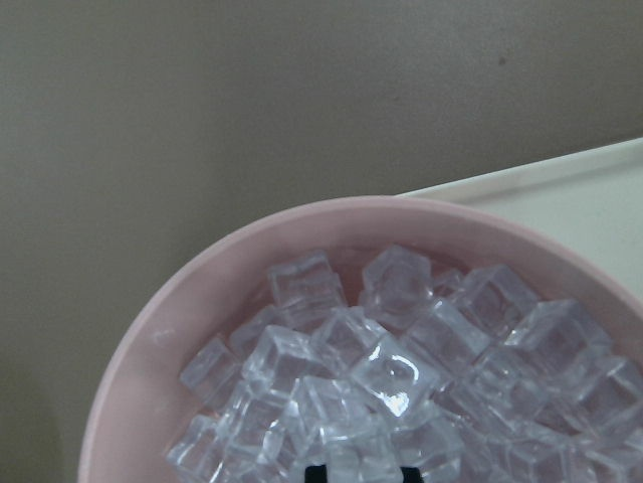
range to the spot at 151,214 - 10.8 in
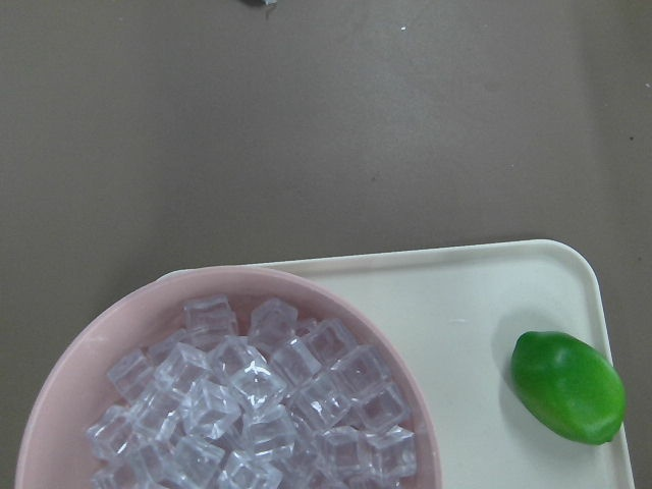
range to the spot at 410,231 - 13.1 in
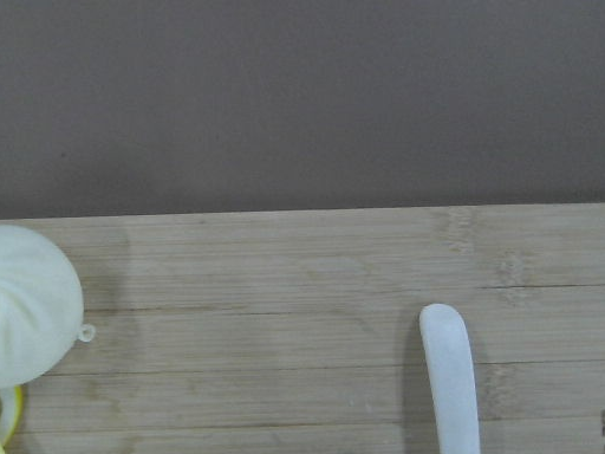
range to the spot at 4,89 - 9.1 in
